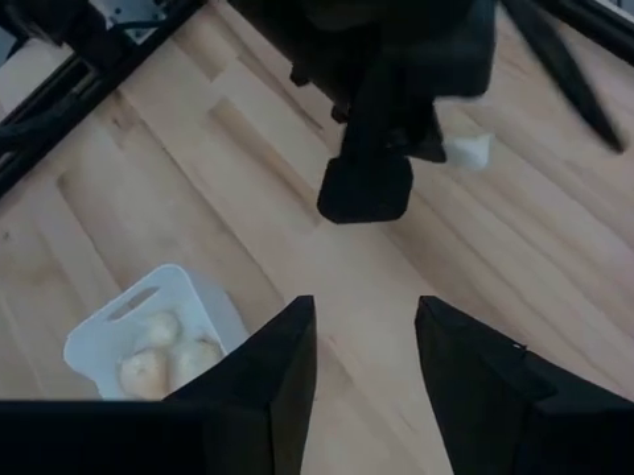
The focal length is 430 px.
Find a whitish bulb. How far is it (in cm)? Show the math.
Pixel: (143, 367)
Opposite edges: (119, 374), (167, 374)
Apparent size = 167 − 119 = 48 px
Physical size ≈ 4.4 cm
Distance from the camera = focal length × physical size ÷ apparent size = 430 × 4.4 ÷ 48 = 39.4 cm
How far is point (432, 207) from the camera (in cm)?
40.8
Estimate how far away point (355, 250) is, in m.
0.416
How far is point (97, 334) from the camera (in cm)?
39.0
